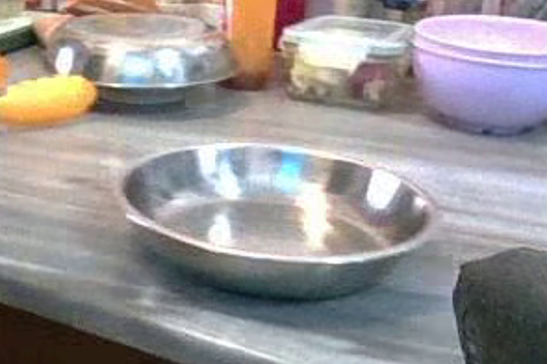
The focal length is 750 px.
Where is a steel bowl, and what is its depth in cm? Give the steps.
Location: (145, 60)
Opposite edges: (49, 58), (232, 58)
Apparent span = 232 - 49 = 183 px
Real span: about 15.7 cm
Distance = focal length * real span / apparent span = 750 * 15.7 / 183 = 64.3 cm
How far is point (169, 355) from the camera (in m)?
0.321
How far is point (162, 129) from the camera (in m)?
0.578
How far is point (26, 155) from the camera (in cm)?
50.0
